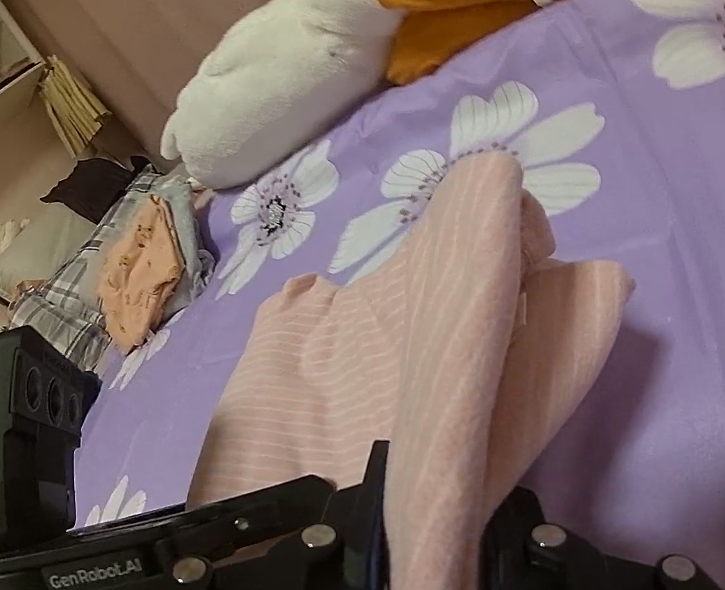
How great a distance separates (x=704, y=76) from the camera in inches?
8.93

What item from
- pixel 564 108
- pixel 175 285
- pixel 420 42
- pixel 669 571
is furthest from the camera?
pixel 175 285

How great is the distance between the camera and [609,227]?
0.195 meters

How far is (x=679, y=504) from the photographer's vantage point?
9.2 cm

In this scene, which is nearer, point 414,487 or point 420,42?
point 414,487

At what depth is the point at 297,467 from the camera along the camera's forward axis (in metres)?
0.156

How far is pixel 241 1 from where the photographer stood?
3.594ft

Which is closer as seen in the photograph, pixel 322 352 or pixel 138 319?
pixel 322 352

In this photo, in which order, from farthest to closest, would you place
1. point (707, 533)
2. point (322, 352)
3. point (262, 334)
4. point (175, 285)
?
point (175, 285)
point (262, 334)
point (322, 352)
point (707, 533)

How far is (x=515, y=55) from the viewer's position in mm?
339

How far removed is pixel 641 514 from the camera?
99mm

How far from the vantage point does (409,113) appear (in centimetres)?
41.9

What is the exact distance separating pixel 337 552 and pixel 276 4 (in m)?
0.573

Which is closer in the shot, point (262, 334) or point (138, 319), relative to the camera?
point (262, 334)

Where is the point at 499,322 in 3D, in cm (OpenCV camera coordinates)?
(2.6, 0.5, 8.0)

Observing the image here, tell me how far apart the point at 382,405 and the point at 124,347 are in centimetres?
72.0

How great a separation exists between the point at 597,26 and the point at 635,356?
32.1cm

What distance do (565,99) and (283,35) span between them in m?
0.321

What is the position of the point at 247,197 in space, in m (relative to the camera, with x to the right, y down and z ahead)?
(-0.174, -0.145, 0.616)

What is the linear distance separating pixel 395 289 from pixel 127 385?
1.976ft

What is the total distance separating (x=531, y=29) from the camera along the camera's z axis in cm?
32.9

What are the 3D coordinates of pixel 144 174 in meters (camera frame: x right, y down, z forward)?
(-0.824, -0.463, 1.419)

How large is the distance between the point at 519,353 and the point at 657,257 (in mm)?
117
